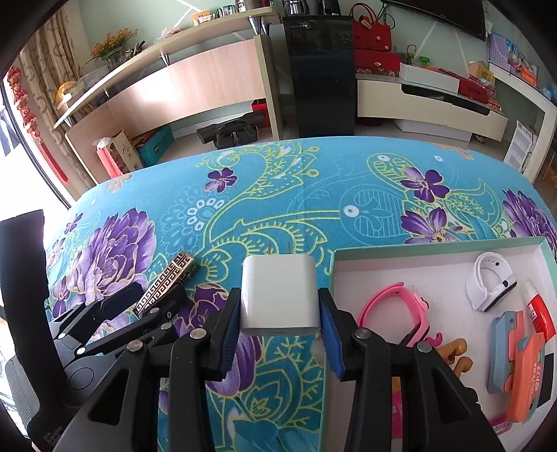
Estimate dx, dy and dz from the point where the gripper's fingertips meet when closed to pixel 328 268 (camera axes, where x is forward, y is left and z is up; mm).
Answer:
(42, -41, 12)

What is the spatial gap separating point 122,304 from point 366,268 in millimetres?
215

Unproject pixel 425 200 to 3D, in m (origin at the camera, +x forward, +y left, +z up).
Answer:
(0.188, -0.161, 0.042)

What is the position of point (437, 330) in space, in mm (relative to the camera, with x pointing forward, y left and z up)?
(117, -121, -69)

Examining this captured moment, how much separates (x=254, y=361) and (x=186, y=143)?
158.8 centimetres

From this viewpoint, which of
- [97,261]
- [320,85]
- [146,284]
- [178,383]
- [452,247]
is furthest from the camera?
[320,85]

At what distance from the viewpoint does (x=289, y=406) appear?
0.11 m

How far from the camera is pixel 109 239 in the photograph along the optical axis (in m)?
0.24

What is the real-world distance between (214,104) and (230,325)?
1.39 meters

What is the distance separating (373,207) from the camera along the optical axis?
0.19 m

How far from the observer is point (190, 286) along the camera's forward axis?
0.594ft

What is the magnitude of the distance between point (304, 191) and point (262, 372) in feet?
0.57

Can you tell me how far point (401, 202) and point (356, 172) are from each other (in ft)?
0.21

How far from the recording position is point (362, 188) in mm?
209

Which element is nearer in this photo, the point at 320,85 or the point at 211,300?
the point at 211,300

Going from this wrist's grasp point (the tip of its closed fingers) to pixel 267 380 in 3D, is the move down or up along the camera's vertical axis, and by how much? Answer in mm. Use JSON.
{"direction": "down", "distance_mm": 63}

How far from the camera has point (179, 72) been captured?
34.87 inches

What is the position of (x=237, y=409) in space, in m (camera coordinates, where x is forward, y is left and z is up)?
(0.115, 0.029, -0.122)

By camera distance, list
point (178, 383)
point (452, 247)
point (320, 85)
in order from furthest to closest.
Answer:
point (320, 85), point (452, 247), point (178, 383)

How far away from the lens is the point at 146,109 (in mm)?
1060

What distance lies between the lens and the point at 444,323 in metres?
0.12

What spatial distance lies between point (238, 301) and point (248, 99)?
132.7 cm

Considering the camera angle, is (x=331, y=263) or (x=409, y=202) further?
(x=409, y=202)

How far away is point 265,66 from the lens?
59.2 centimetres

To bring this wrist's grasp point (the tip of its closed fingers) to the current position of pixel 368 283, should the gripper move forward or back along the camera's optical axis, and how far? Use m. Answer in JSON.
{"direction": "forward", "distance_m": 0.024}

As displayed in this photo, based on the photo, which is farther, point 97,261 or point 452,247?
point 97,261

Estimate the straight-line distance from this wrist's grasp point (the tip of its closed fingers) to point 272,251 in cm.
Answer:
6.4
